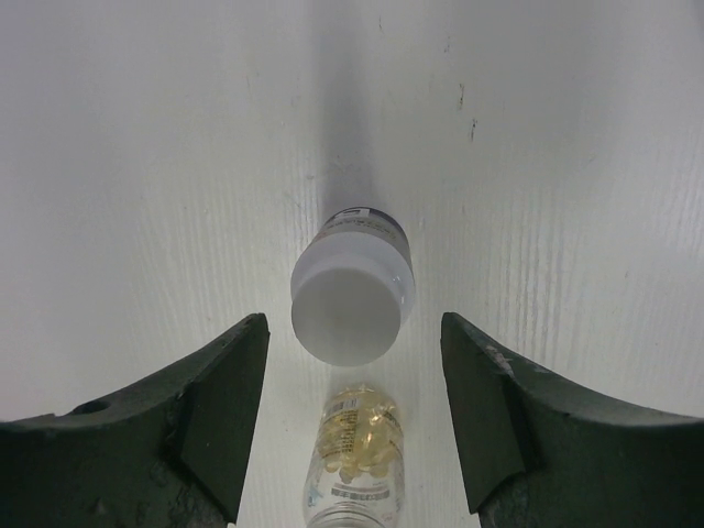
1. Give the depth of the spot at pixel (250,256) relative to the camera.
0.24 m.
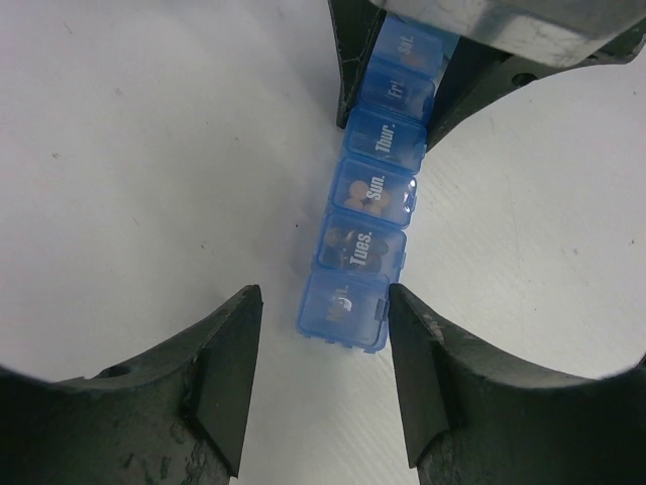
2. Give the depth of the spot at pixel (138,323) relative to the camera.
0.17 m.
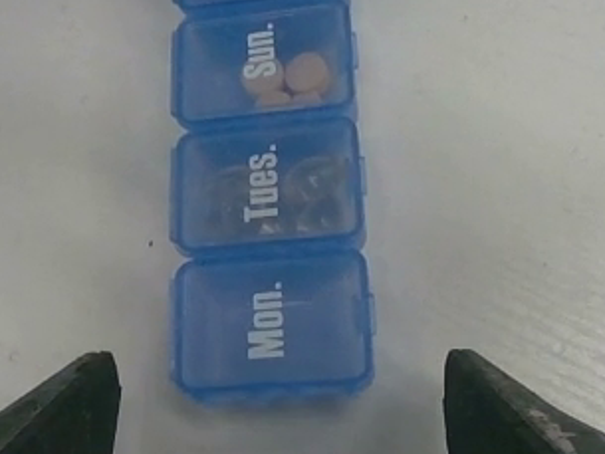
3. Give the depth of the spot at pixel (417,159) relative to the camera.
0.18 m.
